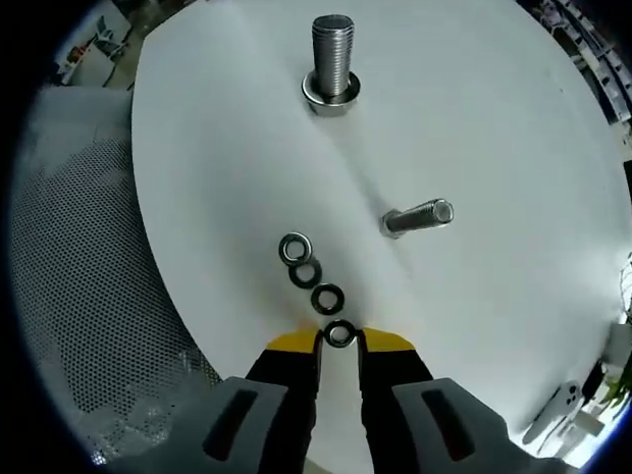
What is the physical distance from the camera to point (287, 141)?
0.13m

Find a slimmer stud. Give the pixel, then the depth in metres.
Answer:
[420,217], 0.074 metres

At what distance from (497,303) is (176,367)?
0.26m

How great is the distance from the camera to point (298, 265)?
0.407ft

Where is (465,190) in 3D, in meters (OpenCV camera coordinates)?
(0.101, -0.032, 0.119)

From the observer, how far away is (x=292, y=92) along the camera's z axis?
0.422ft

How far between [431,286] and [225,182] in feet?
0.48

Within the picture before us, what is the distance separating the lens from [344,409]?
12.1cm

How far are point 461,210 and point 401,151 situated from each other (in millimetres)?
56

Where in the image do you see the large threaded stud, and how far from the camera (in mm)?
(332,53), 75 mm

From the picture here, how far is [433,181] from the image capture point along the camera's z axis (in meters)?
0.12

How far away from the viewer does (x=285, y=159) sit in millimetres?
127

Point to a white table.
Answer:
(518,113)

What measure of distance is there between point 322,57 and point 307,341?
136mm

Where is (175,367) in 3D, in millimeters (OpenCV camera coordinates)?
(-117, 106, 124)

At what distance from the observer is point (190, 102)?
13.5 cm

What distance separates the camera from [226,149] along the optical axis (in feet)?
0.43
